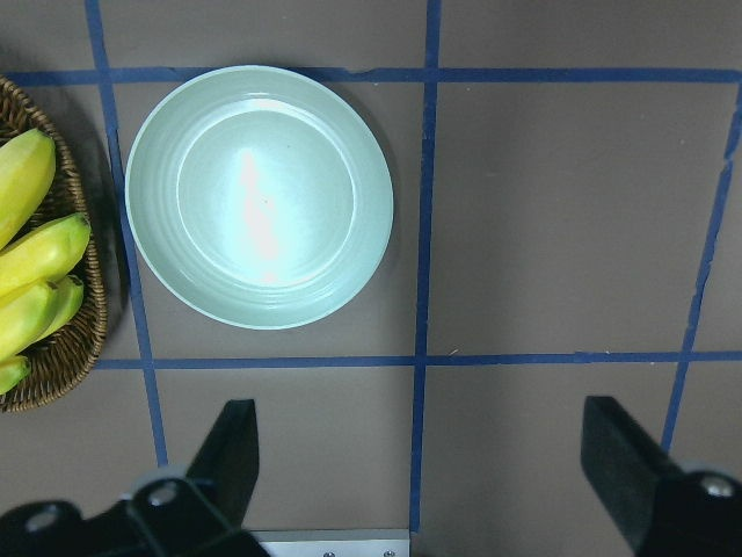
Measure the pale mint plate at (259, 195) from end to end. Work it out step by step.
Real size ≈ 19.7 cm
Edges: (126, 198), (393, 198)
Size in the image = 393 − 126 = 267 px
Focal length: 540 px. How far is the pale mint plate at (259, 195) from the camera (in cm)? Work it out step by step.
Distance = focal length × real size / size in the image = 540 × 19.7 / 267 = 39.8 cm
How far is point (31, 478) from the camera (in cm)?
51.1
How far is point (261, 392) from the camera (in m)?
0.486
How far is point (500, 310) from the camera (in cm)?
46.6
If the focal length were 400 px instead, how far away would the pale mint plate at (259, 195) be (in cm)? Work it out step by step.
Distance = focal length × real size / size in the image = 400 × 19.7 / 267 = 29.5 cm
